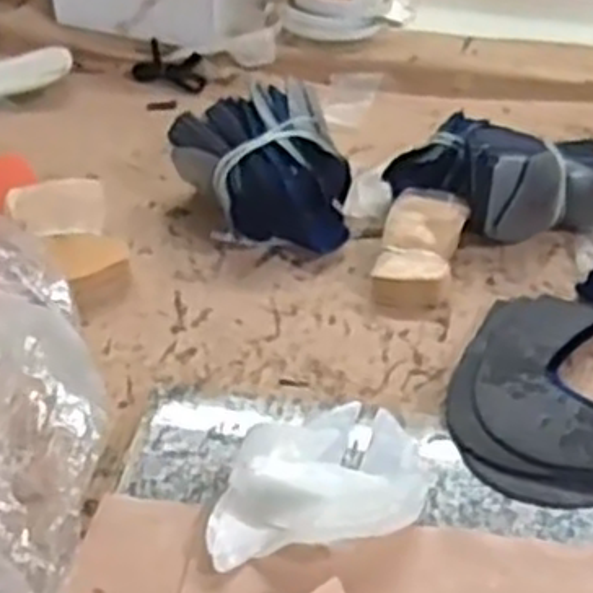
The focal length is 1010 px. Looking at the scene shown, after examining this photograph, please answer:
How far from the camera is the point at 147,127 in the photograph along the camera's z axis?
858 millimetres

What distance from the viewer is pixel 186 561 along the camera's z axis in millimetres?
508

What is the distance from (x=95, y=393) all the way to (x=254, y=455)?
0.299ft

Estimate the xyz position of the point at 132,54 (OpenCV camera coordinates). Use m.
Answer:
(-0.141, -0.210, 0.925)

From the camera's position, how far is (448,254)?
711 mm

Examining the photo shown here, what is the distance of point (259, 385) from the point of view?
2.077 ft

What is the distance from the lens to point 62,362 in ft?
1.779

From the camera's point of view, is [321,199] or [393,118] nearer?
[321,199]

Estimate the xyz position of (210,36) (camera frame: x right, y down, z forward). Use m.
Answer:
(-0.071, -0.220, 0.896)

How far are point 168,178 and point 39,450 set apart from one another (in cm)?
33.0

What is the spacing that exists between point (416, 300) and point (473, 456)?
15.3cm

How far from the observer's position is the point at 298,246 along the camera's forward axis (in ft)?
2.396

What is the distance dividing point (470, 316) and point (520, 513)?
0.179 metres

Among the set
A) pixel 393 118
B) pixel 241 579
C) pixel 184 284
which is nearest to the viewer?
pixel 241 579

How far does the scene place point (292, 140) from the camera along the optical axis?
0.717 m

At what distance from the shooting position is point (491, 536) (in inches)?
20.25

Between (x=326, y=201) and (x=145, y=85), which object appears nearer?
(x=326, y=201)

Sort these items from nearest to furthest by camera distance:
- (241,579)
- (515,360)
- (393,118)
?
1. (241,579)
2. (515,360)
3. (393,118)

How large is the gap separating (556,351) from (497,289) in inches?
3.43

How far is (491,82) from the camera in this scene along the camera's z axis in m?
0.879

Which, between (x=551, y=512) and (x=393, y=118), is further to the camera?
(x=393, y=118)

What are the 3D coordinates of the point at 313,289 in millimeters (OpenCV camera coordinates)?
(12, -5, 701)
